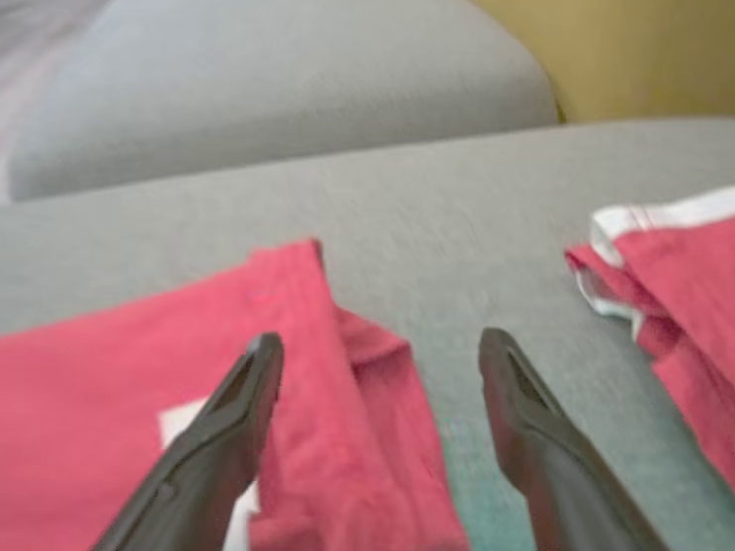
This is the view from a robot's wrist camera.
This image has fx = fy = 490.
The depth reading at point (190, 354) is 14.9 cm.
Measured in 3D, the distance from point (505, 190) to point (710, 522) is 17.6 cm.
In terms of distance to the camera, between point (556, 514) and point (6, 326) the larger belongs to point (6, 326).
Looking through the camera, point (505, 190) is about 25.8 cm away.
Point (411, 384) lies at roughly 14.9 cm from the camera.
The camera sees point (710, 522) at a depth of 12.2 cm.
